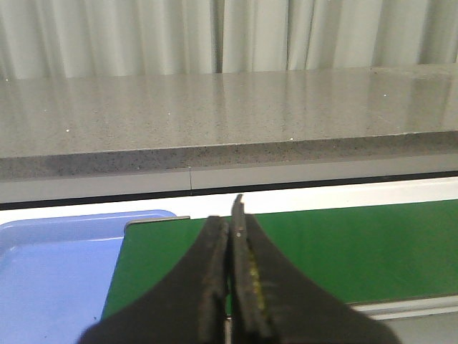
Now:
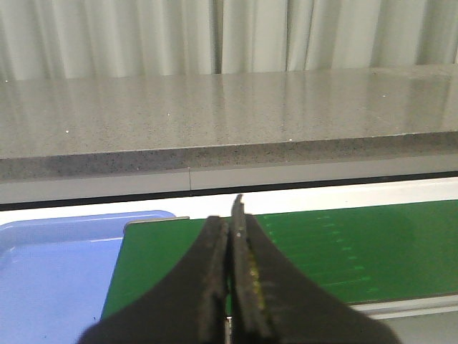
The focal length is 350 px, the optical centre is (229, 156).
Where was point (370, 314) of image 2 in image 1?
[371, 315]
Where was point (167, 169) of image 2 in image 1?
[167, 168]
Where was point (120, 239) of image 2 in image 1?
[120, 238]
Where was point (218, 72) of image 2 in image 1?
[219, 71]
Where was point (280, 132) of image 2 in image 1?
[281, 132]
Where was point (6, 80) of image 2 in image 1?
[7, 79]
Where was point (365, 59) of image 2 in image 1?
[366, 58]
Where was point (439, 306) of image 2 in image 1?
[439, 306]
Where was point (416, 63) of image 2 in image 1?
[418, 62]
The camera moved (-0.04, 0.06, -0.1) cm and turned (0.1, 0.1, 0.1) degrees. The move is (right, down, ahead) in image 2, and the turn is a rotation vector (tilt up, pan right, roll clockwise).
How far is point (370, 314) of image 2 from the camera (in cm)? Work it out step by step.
Same point in image 1: (371, 315)
Lens distortion: small
Without the rotation = (371, 315) rotated by (-0.1, -0.1, -0.1) degrees = (371, 315)
Disparity in x = 371 - 370 = 1 px, too small to triangulate
Estimated depth ≈ 31.9 cm
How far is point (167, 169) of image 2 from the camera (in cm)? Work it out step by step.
Same point in image 1: (167, 168)
Lens distortion: small
Without the rotation = (167, 168) rotated by (-0.1, -0.1, -0.1) degrees = (166, 169)
Disparity in x = 166 - 167 = -1 px, too small to triangulate
Estimated depth ≈ 59.2 cm
